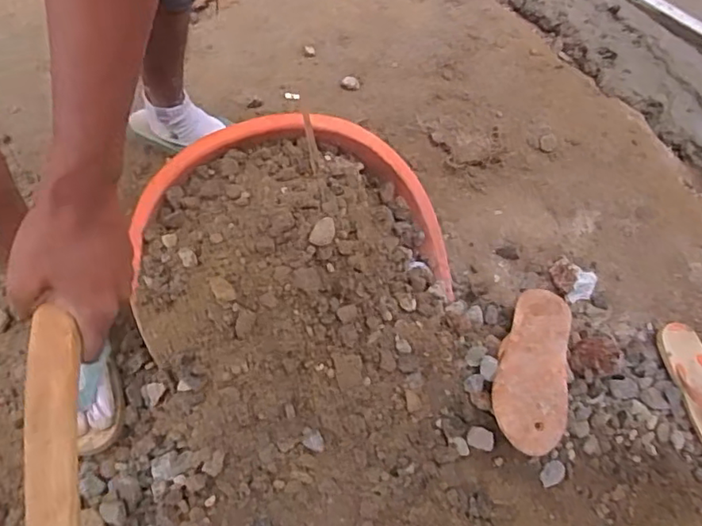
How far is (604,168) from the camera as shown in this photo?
3.582 feet

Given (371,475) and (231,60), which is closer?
(371,475)

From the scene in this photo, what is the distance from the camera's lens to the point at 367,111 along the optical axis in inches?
43.55

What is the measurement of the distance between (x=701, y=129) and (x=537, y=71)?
0.333 metres

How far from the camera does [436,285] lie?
87.6 centimetres

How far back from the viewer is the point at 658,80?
3.977 feet

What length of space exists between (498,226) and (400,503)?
0.491 meters

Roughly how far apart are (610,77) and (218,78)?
2.617ft

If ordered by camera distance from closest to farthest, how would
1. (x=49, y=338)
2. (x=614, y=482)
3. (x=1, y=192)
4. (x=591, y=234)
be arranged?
(x=49, y=338) < (x=1, y=192) < (x=614, y=482) < (x=591, y=234)

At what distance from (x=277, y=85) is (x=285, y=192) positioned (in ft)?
1.424

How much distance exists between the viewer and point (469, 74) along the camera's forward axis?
117.1 centimetres

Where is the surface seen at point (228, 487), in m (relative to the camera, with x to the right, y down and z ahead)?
(-0.159, 0.291, 0.755)

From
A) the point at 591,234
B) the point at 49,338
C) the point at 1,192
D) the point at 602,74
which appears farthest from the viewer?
the point at 602,74

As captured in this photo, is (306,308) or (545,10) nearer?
(306,308)

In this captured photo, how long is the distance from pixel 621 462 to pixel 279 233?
0.582 metres

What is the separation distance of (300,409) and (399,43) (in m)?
0.794

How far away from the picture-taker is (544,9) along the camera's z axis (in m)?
1.299

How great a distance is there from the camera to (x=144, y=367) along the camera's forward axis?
811 mm

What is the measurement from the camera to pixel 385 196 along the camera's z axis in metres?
0.884

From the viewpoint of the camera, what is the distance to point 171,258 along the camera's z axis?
30.52 inches

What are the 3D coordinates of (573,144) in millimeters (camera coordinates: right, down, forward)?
(415, -222, 1108)

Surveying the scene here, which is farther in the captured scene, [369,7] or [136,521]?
[369,7]

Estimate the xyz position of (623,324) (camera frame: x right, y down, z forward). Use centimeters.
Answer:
(43.4, 9.8, 95.3)
